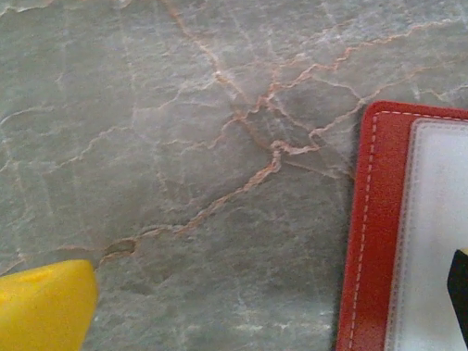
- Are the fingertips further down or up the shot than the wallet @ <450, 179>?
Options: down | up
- down
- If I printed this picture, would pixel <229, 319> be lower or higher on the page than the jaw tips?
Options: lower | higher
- lower
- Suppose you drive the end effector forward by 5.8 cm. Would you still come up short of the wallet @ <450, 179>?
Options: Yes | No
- No
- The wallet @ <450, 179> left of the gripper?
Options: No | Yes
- No
